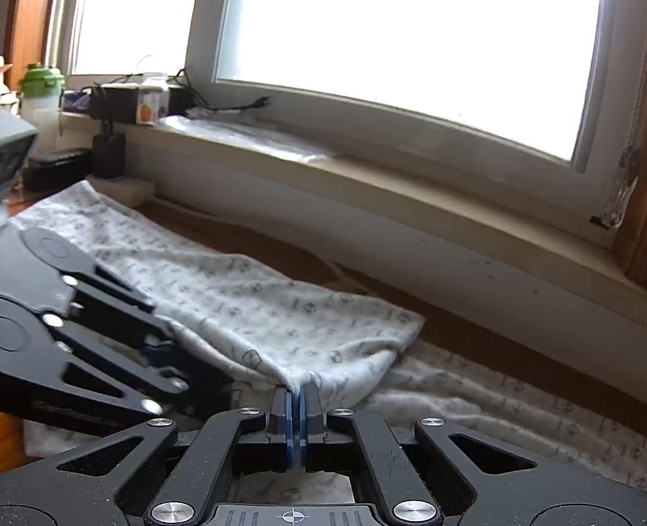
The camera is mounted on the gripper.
| farther of the point at [445, 498] and the point at [620, 253] | point at [620, 253] |
| the point at [520, 322] depth beyond the point at [386, 390] (mm) | 97 |
| est. distance the point at [520, 322] to the point at [195, 187] (mm) | 415 |
